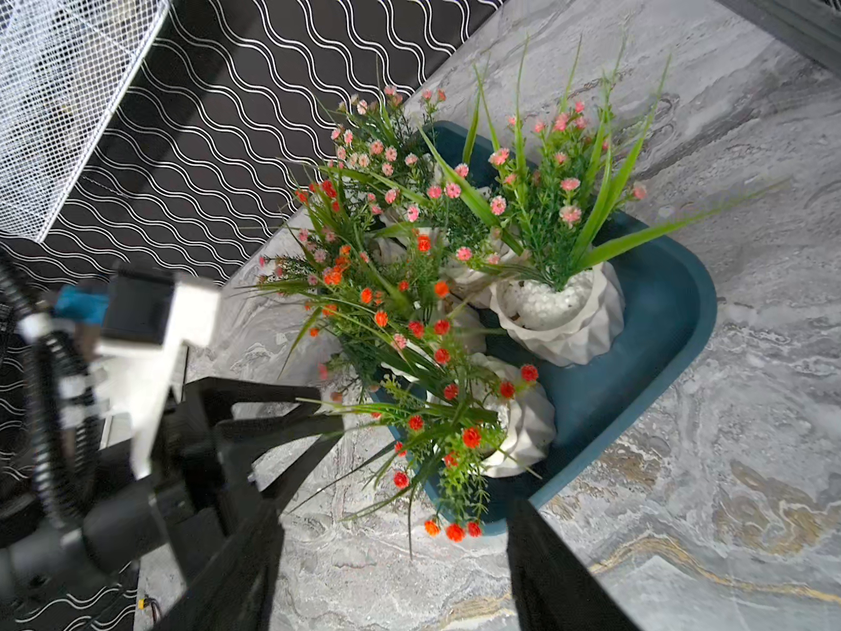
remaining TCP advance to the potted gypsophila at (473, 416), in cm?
Around 11.8 centimetres forward.

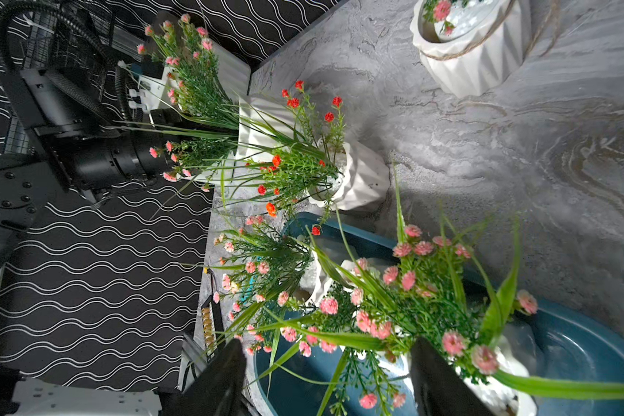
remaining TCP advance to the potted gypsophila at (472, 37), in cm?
Around 18.0 centimetres forward.

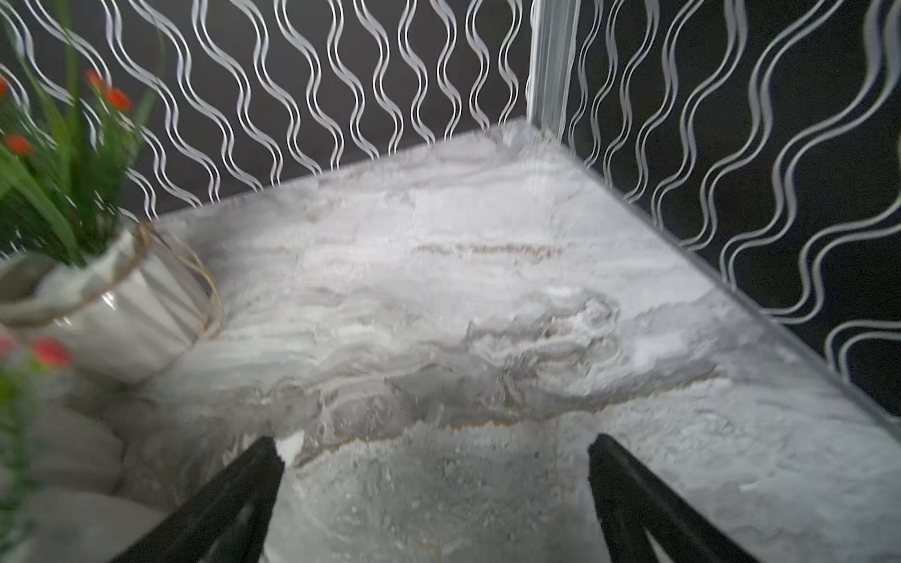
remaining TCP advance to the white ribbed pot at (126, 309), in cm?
Around 10.5 centimetres forward.

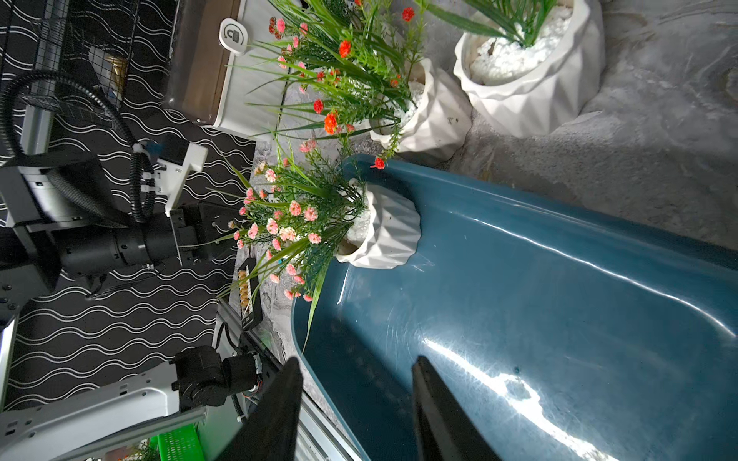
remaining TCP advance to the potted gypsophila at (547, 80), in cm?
Around 13.4 centimetres forward.

